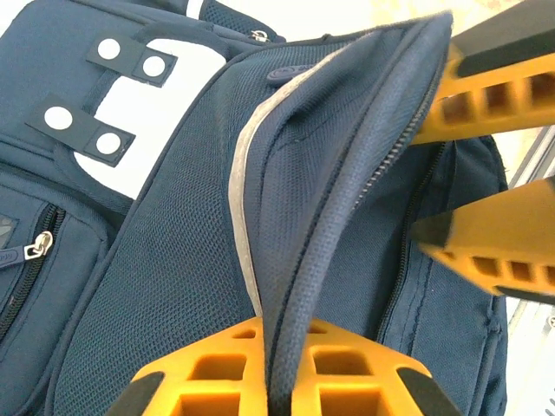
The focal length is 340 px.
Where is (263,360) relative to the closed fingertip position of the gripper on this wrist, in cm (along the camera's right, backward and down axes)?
(-0.4, 2.6, -0.5)

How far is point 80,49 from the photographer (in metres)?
0.22

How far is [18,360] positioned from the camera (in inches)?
6.96

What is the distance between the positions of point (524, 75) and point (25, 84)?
25.4 cm

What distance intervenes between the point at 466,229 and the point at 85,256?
189 mm

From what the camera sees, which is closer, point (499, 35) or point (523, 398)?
point (499, 35)

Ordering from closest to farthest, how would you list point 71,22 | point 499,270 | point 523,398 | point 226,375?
1. point 226,375
2. point 499,270
3. point 71,22
4. point 523,398

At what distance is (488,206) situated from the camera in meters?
0.13

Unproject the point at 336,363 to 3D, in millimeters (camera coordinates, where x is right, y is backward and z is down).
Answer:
(13, -72, 33)

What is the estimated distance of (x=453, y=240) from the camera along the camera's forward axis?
0.419 ft

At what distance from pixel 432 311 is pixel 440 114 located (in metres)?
0.09

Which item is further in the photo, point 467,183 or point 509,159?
point 509,159

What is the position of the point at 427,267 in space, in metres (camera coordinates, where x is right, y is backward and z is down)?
(0.067, -0.148, 0.026)

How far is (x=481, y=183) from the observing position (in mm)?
162

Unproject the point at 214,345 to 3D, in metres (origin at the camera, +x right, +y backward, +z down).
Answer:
(-0.013, -0.074, 0.030)

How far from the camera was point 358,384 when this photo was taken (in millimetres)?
58

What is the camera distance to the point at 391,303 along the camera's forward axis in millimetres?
144

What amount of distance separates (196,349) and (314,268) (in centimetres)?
3.2

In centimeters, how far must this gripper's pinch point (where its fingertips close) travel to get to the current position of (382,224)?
8.1

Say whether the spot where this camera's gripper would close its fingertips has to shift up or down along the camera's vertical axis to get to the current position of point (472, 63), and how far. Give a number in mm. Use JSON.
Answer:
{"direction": "up", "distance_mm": 69}

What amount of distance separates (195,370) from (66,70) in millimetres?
222

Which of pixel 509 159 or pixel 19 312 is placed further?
pixel 509 159

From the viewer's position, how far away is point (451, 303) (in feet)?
0.48

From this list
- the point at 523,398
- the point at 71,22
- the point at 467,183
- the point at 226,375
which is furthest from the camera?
the point at 523,398

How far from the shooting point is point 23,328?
18.1 cm

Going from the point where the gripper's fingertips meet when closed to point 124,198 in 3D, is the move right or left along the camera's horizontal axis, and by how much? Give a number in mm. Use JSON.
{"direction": "left", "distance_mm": 88}
